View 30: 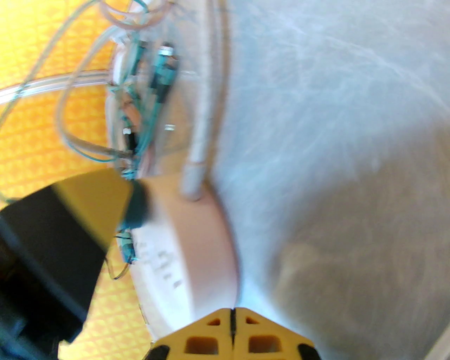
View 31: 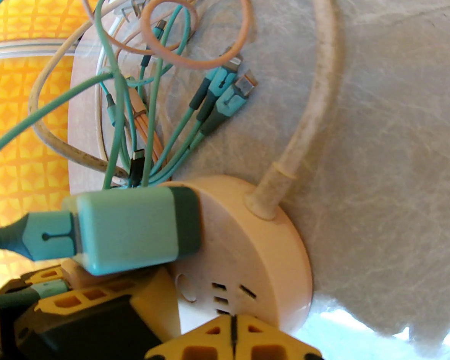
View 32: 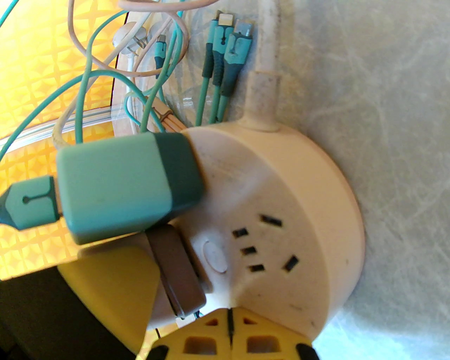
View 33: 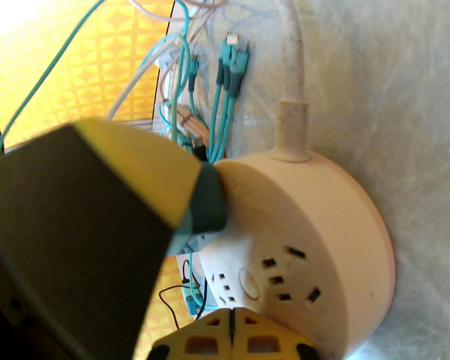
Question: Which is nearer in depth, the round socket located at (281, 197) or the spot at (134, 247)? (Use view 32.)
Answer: The round socket located at (281, 197)

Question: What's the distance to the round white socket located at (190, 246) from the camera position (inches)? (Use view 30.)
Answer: 3.9 inches

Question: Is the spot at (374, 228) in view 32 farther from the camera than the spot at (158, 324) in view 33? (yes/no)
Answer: No

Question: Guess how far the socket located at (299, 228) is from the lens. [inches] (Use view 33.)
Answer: 2.2 inches

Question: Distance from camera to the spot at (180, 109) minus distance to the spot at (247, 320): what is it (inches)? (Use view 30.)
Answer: 2.4 inches

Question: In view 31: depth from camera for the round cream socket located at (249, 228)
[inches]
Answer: 3.4 inches

